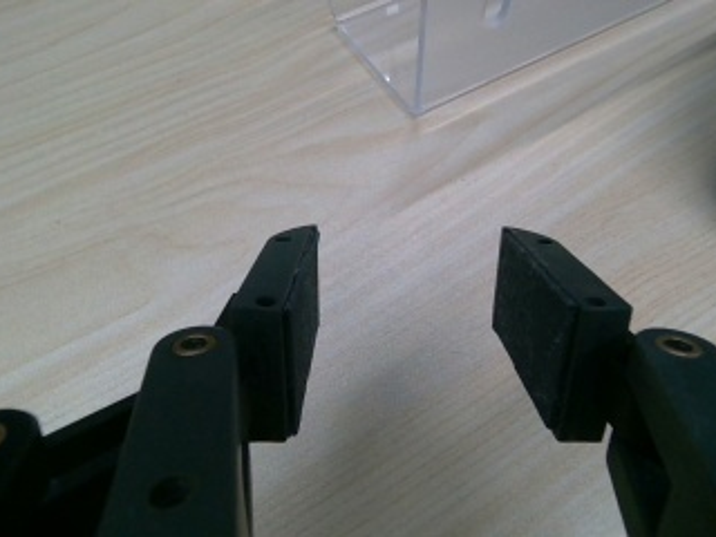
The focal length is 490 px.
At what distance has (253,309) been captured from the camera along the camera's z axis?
7.5cm

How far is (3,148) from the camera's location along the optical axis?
0.18 meters

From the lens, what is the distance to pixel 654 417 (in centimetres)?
6.2

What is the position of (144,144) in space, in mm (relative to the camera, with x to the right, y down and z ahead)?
(-77, -45, 179)

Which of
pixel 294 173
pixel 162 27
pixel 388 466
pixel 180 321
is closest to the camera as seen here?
pixel 388 466

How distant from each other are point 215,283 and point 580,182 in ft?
0.41

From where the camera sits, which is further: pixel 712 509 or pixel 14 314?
pixel 14 314

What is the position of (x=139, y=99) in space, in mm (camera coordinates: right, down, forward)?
(-84, -65, 191)

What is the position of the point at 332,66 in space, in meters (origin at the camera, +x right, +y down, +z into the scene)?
(-0.010, -0.081, 0.195)

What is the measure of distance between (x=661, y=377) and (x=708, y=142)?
0.480 ft

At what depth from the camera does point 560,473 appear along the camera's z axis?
0.12m

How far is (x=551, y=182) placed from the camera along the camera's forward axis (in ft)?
0.53

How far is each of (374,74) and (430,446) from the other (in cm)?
14.0

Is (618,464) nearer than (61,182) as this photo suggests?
Yes

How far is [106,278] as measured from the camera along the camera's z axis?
152mm

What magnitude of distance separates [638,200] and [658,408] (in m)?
0.12

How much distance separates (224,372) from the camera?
67mm

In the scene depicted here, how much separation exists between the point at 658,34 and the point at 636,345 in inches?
7.26

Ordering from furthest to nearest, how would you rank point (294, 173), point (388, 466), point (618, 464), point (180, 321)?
point (294, 173), point (180, 321), point (388, 466), point (618, 464)

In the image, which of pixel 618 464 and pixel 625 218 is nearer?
pixel 618 464

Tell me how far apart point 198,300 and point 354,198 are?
0.195ft

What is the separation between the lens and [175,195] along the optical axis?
167mm

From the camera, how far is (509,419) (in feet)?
0.41
